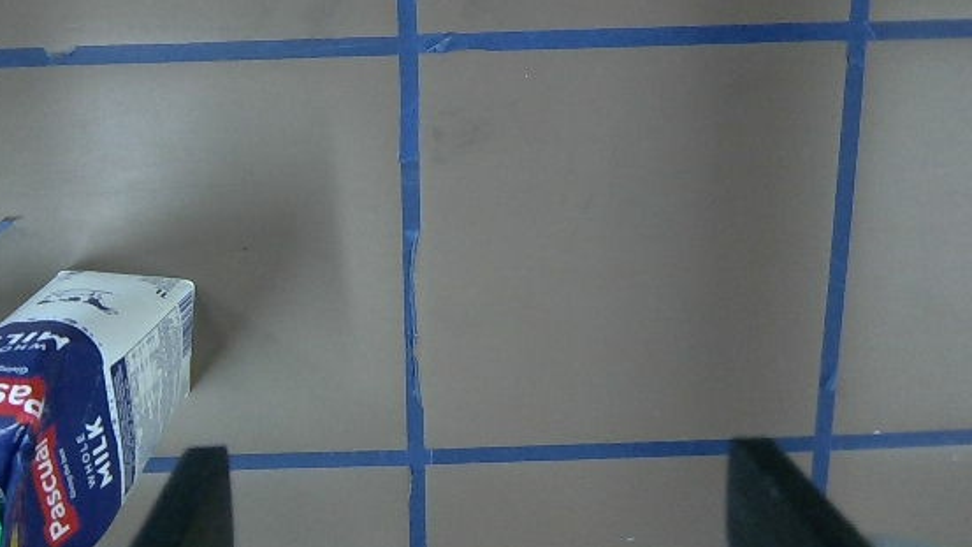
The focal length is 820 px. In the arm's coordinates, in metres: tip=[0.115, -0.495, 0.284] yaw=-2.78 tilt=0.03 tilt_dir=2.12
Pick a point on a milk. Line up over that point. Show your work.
Milk: at (43, 421)
Spot straight below the gripper: (433, 200)
Offset right in the image ~ -0.149 m
Offset up in the image ~ -0.051 m
Image right, in the arm's axes = (cos(yaw), sin(yaw)) = (cos(-2.78), sin(-2.78)) = (-0.935, -0.354)
Image up, in the arm's axes = (-sin(yaw), cos(yaw)) = (0.354, -0.935)
Move = offset right * image right + offset up * image up = -0.149 * (-0.935, -0.354) + (-0.051) * (0.354, -0.935) = (0.121, 0.100) m
New position = tip + move = (0.115, -0.495) + (0.121, 0.100) = (0.236, -0.395) m
Distance to move = sqrt(0.121**2 + 0.100**2) = 0.157 m
Lined up to begin with (within 0.02 m)? 0.157 >= 0.02, so no
